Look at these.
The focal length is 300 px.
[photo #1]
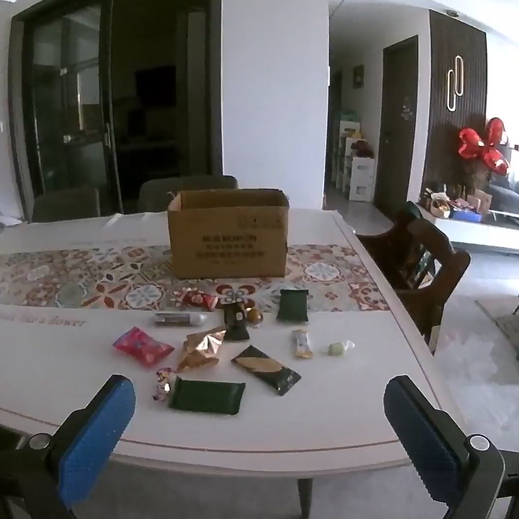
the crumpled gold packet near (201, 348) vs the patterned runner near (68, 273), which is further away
the patterned runner
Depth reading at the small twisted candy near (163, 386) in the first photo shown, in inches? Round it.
around 14 inches
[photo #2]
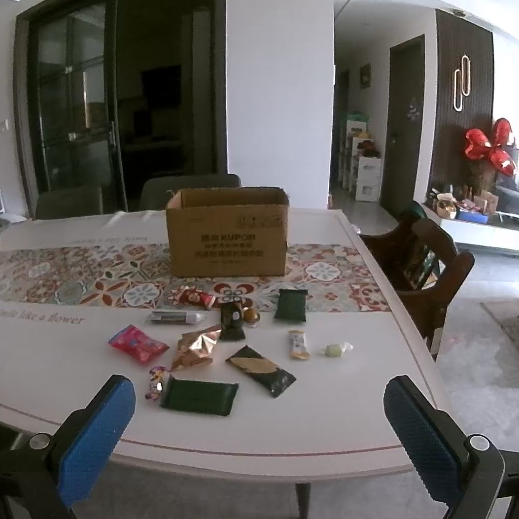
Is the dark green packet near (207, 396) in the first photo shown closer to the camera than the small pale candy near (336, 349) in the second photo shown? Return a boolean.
true
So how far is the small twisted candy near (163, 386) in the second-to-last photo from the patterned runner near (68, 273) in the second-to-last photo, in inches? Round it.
around 19 inches
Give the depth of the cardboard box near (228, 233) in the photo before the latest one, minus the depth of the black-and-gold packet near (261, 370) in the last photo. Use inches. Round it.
7 inches
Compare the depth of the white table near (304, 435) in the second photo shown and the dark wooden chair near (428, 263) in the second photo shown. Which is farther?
the dark wooden chair
